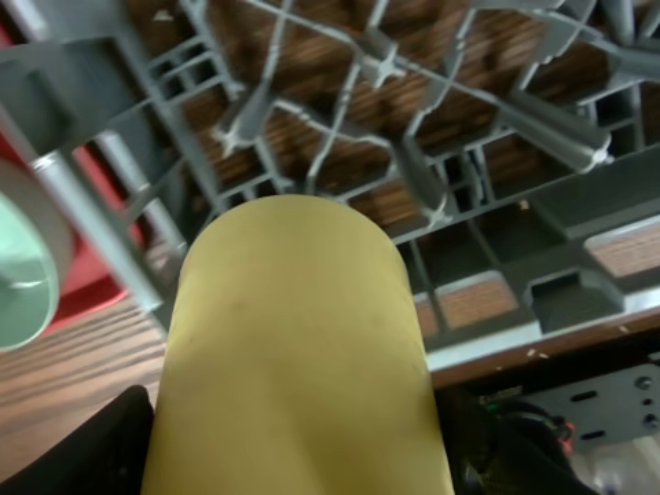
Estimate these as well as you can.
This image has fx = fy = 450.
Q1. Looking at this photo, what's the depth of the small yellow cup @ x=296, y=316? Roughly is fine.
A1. 84 mm

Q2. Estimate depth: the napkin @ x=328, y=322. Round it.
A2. Not in the image

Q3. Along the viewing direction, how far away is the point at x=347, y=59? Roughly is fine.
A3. 212 mm

